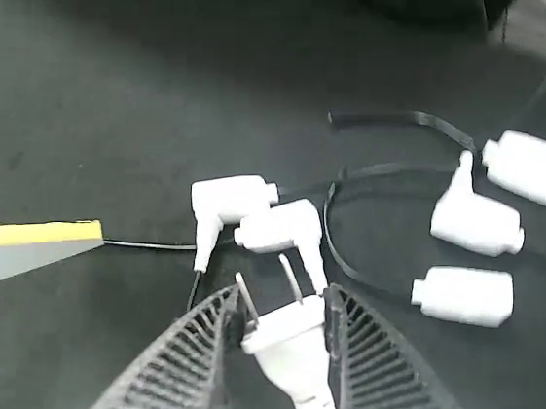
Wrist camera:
I'm about to grab the white socket block at pixel (x=468, y=296). How wide is it? Tell me briefly.

Maybe 3.3 centimeters.

How far off is the white socket block at pixel (x=468, y=296) from whoever took this picture? Tell me briefly.

It's roughly 26.5 centimeters from the lens.

The small white plug at pixel (x=530, y=166) is how far from the camera? Tell me briefly.

Looks like 30.1 centimeters.

